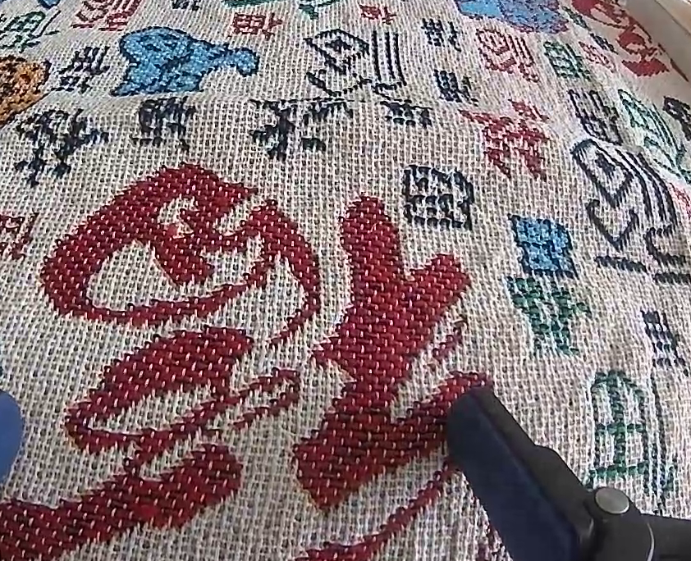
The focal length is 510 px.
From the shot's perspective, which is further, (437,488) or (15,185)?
(15,185)

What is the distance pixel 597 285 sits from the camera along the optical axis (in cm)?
15.0

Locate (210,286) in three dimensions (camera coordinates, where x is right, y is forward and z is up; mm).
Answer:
(-34, 126, -2)

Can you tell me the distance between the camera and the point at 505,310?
0.14m

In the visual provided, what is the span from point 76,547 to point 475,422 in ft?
0.29

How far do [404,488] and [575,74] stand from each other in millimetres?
210

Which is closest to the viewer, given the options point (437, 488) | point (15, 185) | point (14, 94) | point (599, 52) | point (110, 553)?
point (110, 553)

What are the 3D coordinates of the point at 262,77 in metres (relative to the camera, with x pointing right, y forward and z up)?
(-0.029, 0.178, 0.077)

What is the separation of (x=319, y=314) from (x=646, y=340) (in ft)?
0.35

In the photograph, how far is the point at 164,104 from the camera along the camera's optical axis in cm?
14.9

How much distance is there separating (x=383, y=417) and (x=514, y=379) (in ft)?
0.12

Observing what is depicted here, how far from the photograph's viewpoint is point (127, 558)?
8.7cm

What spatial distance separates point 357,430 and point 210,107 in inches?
4.14

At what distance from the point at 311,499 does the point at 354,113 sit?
114 millimetres

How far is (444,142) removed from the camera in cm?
15.8

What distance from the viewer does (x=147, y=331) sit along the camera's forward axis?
0.12 m

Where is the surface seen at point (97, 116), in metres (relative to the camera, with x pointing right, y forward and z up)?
(-0.080, 0.144, 0.054)

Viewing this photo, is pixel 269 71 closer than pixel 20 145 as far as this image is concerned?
No

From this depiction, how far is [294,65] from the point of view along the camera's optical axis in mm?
184

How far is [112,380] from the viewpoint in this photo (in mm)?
107

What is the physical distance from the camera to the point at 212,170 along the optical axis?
14.6cm

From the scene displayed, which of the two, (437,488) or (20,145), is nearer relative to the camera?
(437,488)

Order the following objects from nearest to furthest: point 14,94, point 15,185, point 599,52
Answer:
point 15,185
point 14,94
point 599,52
